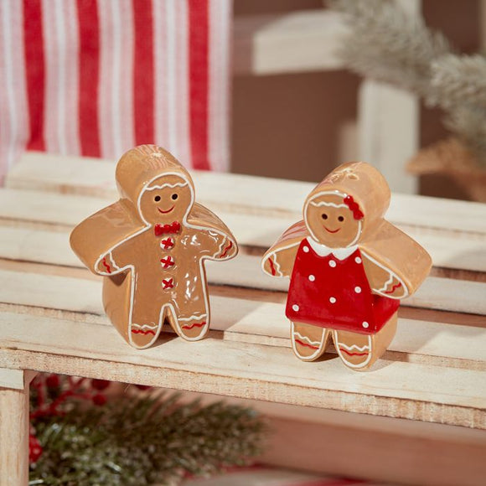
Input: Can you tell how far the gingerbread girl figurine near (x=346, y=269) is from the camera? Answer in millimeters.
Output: about 613 mm
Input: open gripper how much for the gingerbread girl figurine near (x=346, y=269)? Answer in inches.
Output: about 2.8 in
